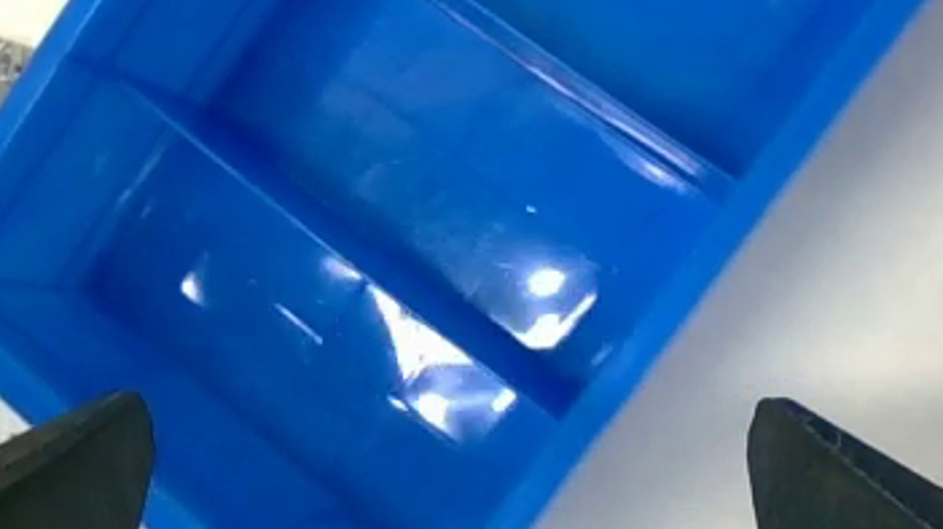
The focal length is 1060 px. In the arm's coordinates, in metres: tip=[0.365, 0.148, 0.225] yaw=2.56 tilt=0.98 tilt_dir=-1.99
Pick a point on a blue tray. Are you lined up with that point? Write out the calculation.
Blue tray: pixel (490, 157)
Spot straight below the gripper: (583, 400)
Offset right in the picture ≈ -0.043 m
Offset up in the picture ≈ 0.080 m
Picture right, in the arm's axes = (cos(yaw), sin(yaw)) = (cos(2.56), sin(2.56)) = (-0.836, 0.549)
Picture up, in the arm's axes = (-sin(yaw), cos(yaw)) = (-0.549, -0.836)
Move = offset right · picture right + offset up · picture up = -0.043 · (-0.836, 0.549) + 0.080 · (-0.549, -0.836) = (-0.008, -0.090) m
Goal = tip + move = (0.365, 0.148) + (-0.008, -0.090) = (0.357, 0.058) m
Length of the move = √((-0.008)² + (-0.090)²) = 0.090 m
Lined up (within 0.02 m)? 0.090 ≥ 0.02, so no
